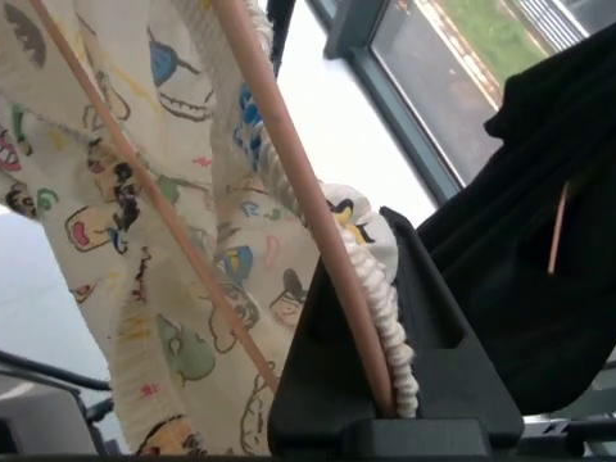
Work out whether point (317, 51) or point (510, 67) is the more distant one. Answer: point (317, 51)
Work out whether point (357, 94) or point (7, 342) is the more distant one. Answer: point (357, 94)
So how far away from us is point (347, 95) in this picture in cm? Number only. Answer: 161
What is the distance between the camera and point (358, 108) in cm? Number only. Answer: 160
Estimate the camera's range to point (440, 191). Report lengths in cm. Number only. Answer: 143
